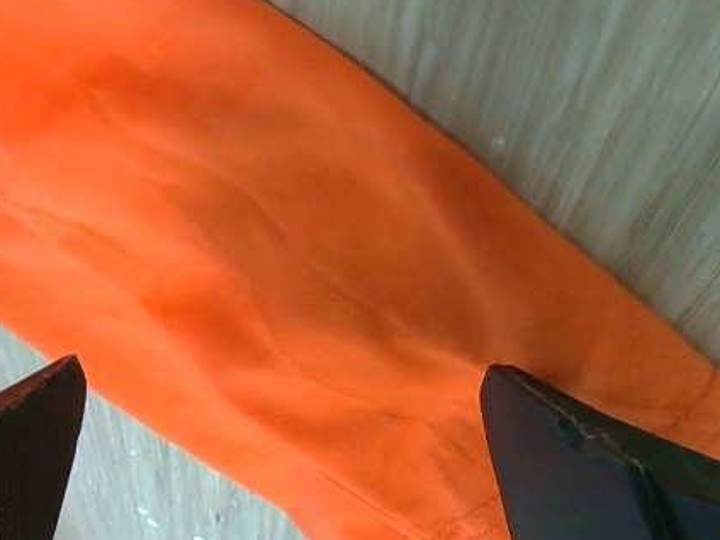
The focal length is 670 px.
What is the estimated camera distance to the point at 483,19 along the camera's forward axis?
0.400ft

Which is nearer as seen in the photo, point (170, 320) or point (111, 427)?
point (170, 320)

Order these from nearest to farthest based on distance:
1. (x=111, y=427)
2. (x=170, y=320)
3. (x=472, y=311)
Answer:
1. (x=472, y=311)
2. (x=170, y=320)
3. (x=111, y=427)

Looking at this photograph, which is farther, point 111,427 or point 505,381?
point 111,427

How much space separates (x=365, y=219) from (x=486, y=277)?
0.030m

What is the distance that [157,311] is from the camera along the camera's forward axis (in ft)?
0.680

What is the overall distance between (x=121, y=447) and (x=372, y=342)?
21.1 cm

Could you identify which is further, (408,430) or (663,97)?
(408,430)

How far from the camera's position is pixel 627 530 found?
9.0 centimetres

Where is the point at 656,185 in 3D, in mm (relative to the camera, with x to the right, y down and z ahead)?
(53, -15, 126)

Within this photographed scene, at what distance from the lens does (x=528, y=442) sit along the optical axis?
126mm

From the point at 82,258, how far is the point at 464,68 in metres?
0.143

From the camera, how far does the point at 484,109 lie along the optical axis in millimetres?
132

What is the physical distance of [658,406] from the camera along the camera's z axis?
14.7 centimetres

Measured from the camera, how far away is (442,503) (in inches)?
8.08

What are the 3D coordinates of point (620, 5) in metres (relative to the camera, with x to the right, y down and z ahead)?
(0.041, -0.042, 0.111)

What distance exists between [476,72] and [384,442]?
0.116 meters

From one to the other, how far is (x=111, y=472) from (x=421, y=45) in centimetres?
31.3

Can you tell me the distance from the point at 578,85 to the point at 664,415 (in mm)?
74

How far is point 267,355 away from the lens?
19.2 centimetres

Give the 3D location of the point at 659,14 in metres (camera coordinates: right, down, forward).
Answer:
(0.047, -0.040, 0.109)

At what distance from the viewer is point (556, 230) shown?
141mm

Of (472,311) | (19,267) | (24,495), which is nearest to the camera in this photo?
(24,495)
